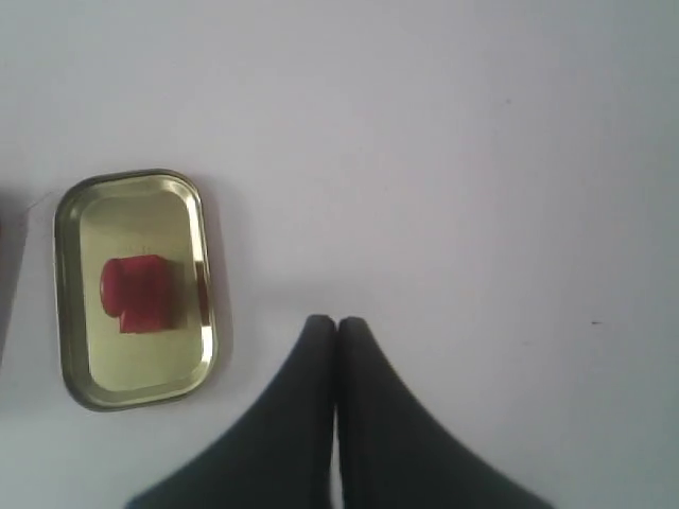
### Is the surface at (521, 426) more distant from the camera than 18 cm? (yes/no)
yes

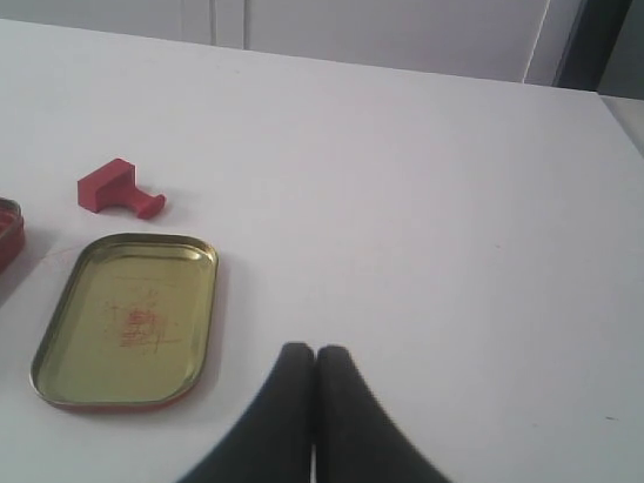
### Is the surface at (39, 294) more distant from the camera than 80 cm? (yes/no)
no

